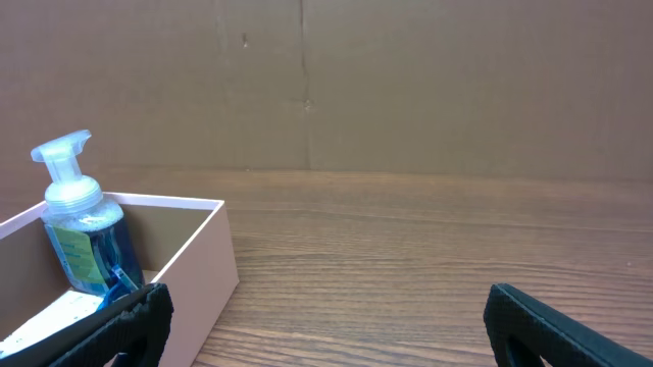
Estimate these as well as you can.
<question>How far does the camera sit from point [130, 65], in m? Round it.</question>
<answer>roughly 0.60 m</answer>
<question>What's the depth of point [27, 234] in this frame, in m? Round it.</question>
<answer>roughly 0.31 m</answer>
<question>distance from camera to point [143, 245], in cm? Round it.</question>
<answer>roughly 37 cm</answer>
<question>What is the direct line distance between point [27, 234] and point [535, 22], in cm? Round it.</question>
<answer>roughly 69 cm</answer>
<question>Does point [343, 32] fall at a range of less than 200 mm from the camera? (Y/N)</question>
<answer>N</answer>
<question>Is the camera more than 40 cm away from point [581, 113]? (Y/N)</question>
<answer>Y</answer>
